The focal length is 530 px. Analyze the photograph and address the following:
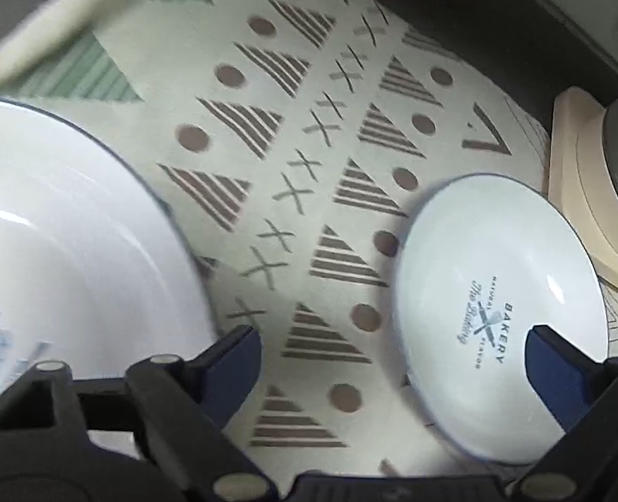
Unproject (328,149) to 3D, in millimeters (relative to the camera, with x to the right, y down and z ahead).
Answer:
(10, -56, 288)

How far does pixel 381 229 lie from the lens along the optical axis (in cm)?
28.9

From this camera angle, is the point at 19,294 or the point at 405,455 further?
the point at 405,455

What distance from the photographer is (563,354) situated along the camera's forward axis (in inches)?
4.57

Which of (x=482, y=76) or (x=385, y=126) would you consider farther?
(x=482, y=76)

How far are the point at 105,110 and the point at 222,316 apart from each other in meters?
0.115

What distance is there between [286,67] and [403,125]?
82mm

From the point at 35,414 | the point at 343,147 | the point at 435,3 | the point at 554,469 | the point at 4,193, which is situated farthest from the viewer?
the point at 435,3

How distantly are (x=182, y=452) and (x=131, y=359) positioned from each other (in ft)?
0.459

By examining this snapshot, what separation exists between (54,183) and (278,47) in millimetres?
157

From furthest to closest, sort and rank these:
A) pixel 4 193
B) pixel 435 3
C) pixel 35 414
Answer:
pixel 435 3
pixel 4 193
pixel 35 414

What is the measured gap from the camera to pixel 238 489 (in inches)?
2.50

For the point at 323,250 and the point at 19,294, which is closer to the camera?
the point at 19,294

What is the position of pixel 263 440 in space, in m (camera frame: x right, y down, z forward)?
(-0.023, 0.087, 0.231)

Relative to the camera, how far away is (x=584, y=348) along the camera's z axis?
0.300m

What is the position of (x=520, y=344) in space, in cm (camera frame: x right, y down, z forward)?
(12.9, 6.0, 30.3)

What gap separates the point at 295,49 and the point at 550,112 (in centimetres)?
22.1

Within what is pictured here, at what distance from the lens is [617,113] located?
32.3 centimetres

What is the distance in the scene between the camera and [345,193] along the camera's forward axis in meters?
0.286

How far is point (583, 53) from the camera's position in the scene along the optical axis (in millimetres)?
385

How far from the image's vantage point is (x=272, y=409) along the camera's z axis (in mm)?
235

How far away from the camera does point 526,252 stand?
315 mm

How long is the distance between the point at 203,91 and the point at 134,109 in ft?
0.129
